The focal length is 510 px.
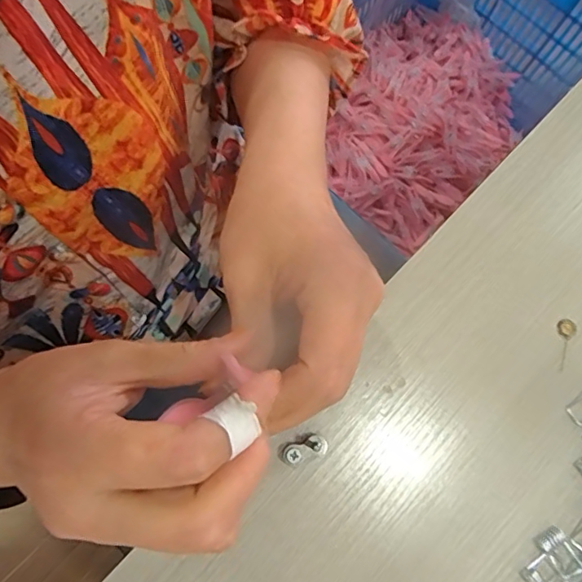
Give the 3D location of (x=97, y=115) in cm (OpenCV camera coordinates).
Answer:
(-8.7, -7.9, 23.3)

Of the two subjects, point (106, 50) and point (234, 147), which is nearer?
point (106, 50)

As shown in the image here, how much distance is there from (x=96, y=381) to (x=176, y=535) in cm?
6.2

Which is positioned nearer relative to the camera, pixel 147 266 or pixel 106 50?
pixel 106 50

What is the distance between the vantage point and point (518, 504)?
275 millimetres

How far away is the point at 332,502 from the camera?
0.896 feet

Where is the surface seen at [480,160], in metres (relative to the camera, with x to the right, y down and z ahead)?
(0.345, -0.236, 0.932)

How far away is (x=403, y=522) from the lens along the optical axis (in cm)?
27.3

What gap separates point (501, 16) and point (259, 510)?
1.100 m

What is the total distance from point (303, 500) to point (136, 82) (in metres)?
0.227

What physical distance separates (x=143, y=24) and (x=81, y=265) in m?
0.128

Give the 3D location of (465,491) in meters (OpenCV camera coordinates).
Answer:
(0.096, 0.111, 0.277)

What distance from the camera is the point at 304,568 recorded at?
0.266m

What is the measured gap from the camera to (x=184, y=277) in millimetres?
368

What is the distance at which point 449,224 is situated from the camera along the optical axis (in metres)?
0.310

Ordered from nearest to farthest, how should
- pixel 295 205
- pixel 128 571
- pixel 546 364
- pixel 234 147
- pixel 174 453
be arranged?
pixel 174 453, pixel 295 205, pixel 128 571, pixel 546 364, pixel 234 147

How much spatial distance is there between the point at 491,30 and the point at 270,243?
3.548 ft

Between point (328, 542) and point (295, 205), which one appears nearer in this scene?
point (295, 205)

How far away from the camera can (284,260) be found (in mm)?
208

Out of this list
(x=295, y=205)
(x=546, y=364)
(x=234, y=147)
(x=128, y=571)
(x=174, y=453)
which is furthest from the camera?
(x=234, y=147)

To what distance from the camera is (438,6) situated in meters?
1.069

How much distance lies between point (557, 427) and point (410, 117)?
76.7cm

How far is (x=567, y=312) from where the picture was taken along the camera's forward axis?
301 millimetres
